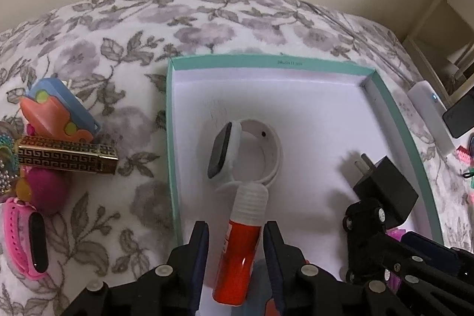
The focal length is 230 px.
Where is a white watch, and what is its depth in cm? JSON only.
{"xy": [225, 148], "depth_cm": 14.3}
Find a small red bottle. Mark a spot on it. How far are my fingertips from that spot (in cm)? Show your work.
Where the fingertips would meet: at (233, 229), depth: about 13.1 cm
Small red bottle: at (246, 220), depth: about 12.6 cm
Ahead = object depth - fingertip depth = 12.6 - 13.1 = -0.5 cm
Right of the fingertips: about 0.7 cm
Down from the fingertips: about -0.7 cm
Total distance = sqrt(ahead^2 + right^2 + down^2) = sqrt((-0.5)^2 + 0.7^2 + (-0.7)^2) = 1.1 cm
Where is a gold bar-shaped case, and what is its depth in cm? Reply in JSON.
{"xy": [39, 158], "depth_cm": 11.6}
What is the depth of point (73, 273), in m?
0.13
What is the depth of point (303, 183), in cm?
17.8
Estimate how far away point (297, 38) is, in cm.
25.9
